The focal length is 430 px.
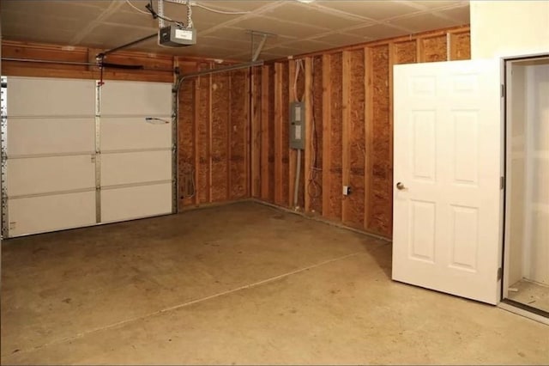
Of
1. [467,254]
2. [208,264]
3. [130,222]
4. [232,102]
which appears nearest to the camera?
[467,254]

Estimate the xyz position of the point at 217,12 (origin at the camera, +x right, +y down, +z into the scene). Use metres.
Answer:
(-0.54, -1.63, 4.11)

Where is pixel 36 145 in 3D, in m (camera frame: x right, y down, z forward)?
(-3.12, -0.49, 5.64)

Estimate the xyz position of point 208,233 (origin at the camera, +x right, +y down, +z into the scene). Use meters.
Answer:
(-0.88, 0.67, 5.73)

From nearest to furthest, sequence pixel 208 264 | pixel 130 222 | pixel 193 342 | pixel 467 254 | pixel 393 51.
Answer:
pixel 193 342 < pixel 467 254 < pixel 208 264 < pixel 393 51 < pixel 130 222

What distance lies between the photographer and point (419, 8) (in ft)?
13.1

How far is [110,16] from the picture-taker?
167 inches

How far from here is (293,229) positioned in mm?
5902

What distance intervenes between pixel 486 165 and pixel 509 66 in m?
0.80

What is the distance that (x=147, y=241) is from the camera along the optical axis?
17.5 feet

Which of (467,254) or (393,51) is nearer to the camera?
(467,254)

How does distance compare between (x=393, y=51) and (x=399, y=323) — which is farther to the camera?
(x=393, y=51)

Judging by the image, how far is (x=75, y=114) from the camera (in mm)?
5891

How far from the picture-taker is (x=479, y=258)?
3.44m

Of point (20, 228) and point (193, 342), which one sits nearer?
point (193, 342)

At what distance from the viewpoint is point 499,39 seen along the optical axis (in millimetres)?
3326

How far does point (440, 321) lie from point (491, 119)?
61.8 inches

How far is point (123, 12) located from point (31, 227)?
322 cm

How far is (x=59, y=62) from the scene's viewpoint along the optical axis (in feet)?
19.0

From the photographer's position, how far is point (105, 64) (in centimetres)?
605

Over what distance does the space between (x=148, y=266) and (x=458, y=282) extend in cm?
292

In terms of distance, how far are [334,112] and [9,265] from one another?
442 centimetres

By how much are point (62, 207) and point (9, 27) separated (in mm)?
2345
